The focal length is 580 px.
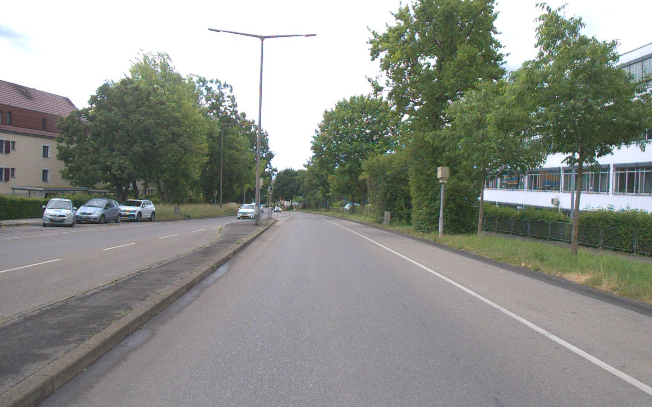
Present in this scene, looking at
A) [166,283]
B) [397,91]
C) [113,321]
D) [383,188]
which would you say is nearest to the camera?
[113,321]

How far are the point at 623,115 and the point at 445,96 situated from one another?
15.1 m

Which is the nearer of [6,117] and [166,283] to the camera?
[166,283]

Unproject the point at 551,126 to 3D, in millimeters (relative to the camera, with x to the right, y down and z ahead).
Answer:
(5881, -1913, 15056)

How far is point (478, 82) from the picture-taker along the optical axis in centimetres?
2659

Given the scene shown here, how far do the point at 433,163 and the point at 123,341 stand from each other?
77.2 ft

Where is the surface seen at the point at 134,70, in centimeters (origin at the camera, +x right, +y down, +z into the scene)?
(-2107, -1400, 6380)

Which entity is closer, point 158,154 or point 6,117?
point 158,154

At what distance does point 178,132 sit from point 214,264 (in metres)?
38.8

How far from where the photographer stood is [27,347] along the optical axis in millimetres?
5648

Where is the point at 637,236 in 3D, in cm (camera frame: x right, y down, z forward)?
(1144, 115, 2126)

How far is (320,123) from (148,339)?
63206 mm

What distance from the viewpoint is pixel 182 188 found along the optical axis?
63.3 metres

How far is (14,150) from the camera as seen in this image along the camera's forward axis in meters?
63.5

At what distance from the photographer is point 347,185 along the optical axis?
7742 centimetres

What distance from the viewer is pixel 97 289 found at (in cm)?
935

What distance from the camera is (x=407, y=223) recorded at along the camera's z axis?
116 feet

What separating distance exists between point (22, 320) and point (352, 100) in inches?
2583

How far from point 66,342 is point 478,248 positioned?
45.8 ft

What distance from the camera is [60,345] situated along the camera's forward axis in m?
5.71

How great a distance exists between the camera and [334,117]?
6877 centimetres

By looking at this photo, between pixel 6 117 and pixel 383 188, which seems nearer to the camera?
pixel 383 188

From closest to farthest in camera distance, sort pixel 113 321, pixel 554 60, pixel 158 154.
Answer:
pixel 113 321
pixel 554 60
pixel 158 154
